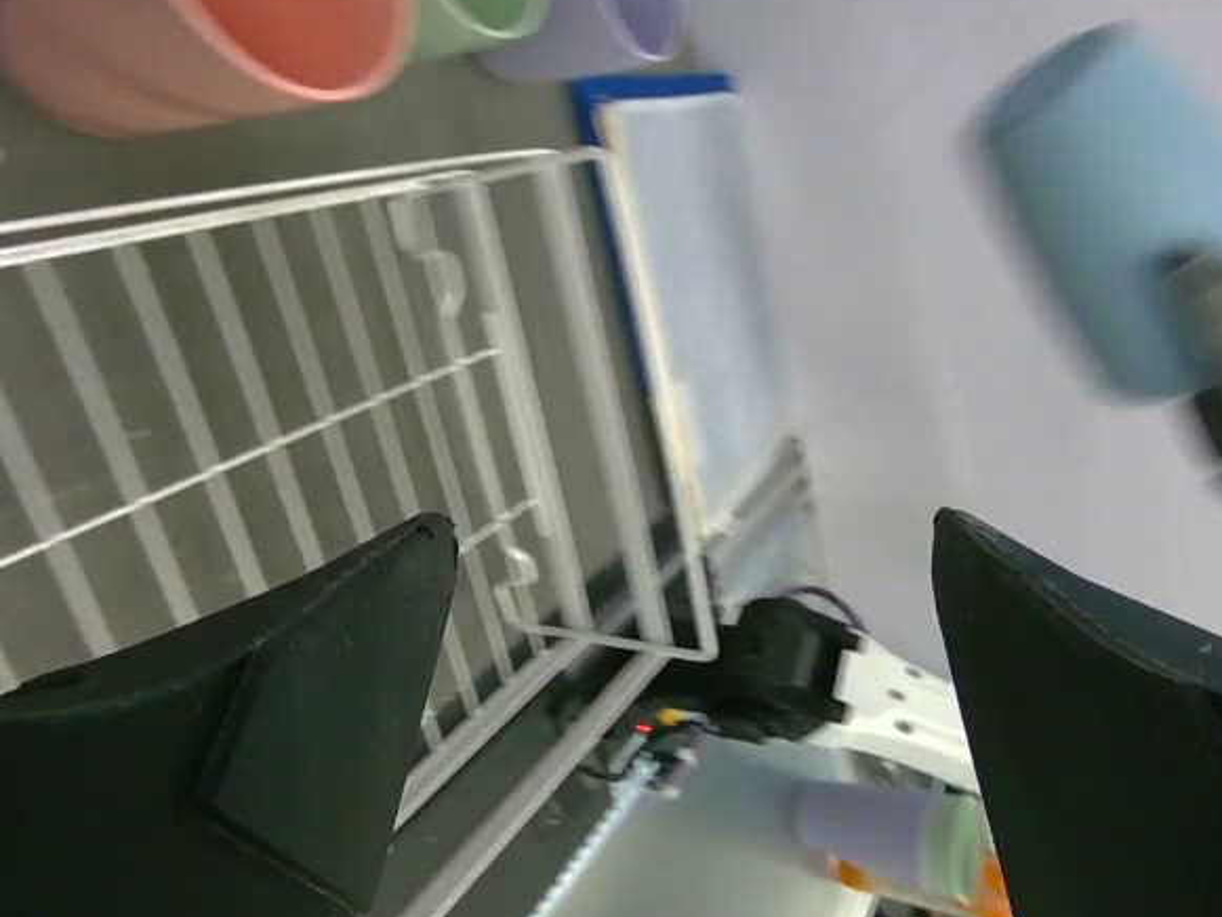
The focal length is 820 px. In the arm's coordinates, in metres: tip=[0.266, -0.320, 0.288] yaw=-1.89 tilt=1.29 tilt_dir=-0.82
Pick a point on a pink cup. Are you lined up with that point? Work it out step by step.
Pink cup: at (141, 24)
Spot straight below the gripper: (73, 531)
Gap right in the picture ≈ -0.032 m (as if seen from straight overhead; perspective puts the point's pixel right of the landing spot)
Gap up in the picture ≈ 0.138 m
Picture right, in the arm's axes = (cos(yaw), sin(yaw)) = (cos(-1.89), sin(-1.89)) = (-0.314, -0.949)
Picture up, in the arm's axes = (-sin(yaw), cos(yaw)) = (0.949, -0.314)
Move = gap right * picture right + gap up * picture up = -0.032 * (-0.314, -0.949) + 0.138 * (0.949, -0.314) = (0.141, -0.013) m
Target = tip + move = (0.266, -0.320) + (0.141, -0.013) = (0.407, -0.333) m
Length of the move = sqrt(0.141^2 + (-0.013)^2) = 0.142 m
Lined up (within 0.02 m)? 0.142 >= 0.02, so no
